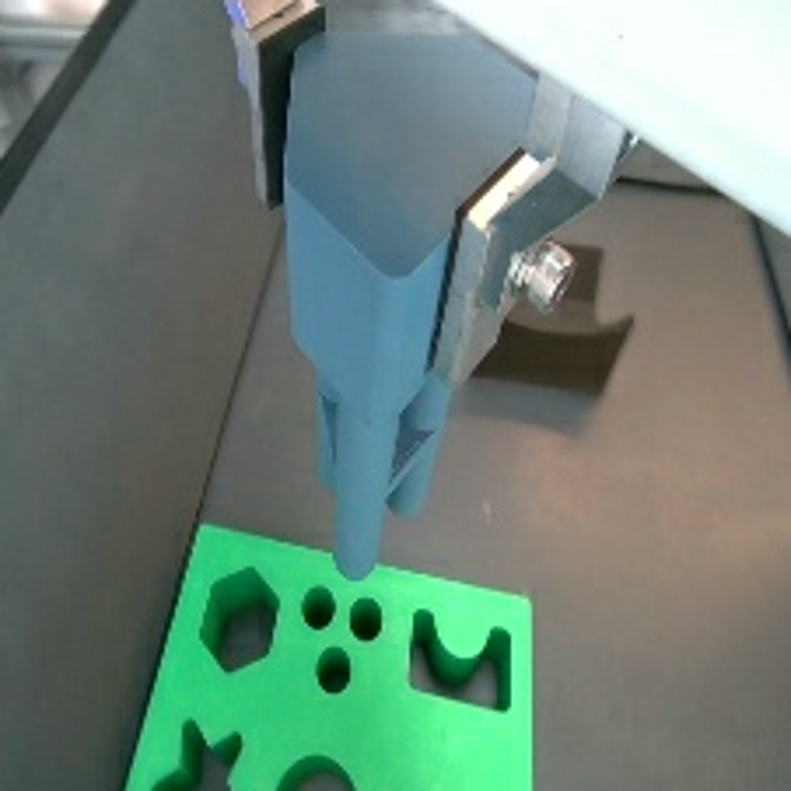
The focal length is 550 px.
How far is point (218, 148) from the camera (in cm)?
55.2
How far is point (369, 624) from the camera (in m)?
0.390
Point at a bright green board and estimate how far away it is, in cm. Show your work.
Position in the image: (488, 743)
Opposite edges: (159, 668), (530, 668)
Size in the image = 530 - 159 = 371 px
Real size: about 23.4 cm
Depth = focal length * real size / size in the image = 550 * 23.4 / 371 = 34.7 cm
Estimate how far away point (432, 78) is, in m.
0.151
